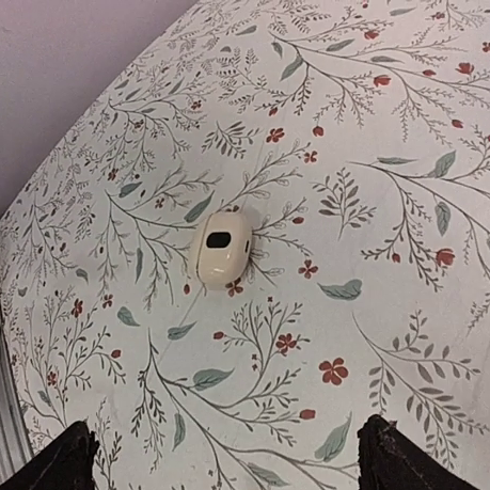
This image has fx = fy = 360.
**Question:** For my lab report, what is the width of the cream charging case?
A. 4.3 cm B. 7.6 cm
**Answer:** A

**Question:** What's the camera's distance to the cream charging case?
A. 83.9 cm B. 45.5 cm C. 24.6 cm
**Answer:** C

